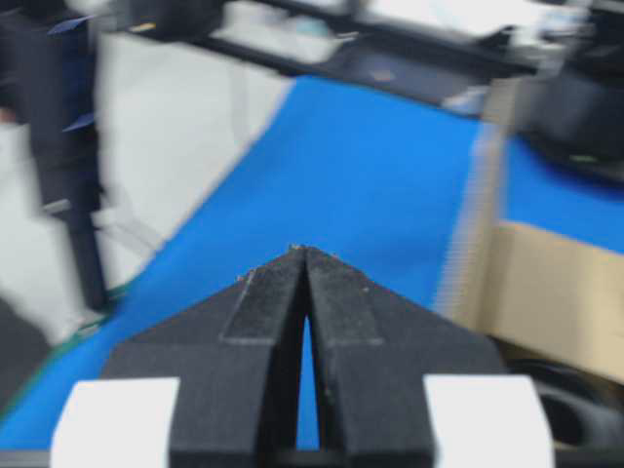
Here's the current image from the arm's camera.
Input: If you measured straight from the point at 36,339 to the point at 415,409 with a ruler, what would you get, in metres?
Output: 0.493
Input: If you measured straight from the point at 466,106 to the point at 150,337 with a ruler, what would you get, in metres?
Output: 0.625
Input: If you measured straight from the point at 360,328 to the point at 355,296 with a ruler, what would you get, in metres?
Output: 0.016
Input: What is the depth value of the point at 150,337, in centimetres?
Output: 10.1
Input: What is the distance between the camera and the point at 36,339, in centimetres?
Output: 51.0
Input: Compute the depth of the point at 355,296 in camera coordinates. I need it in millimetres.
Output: 118
